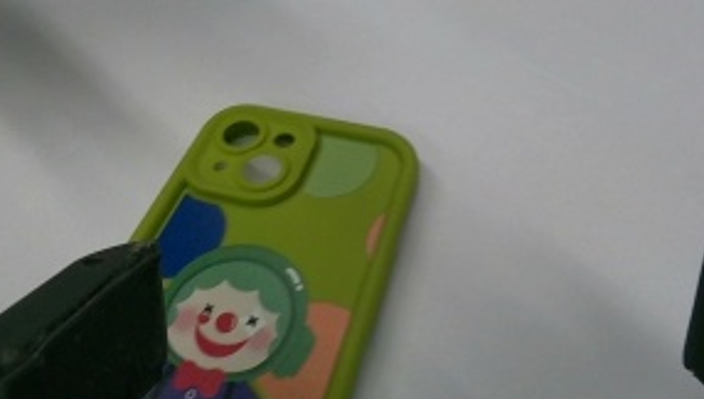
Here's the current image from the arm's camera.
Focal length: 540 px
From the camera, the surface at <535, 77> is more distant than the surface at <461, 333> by 0.06 m.
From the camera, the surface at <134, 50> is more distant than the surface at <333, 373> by 0.10 m.
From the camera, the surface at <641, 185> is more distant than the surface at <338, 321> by 0.03 m.
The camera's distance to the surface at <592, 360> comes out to 0.14 m.
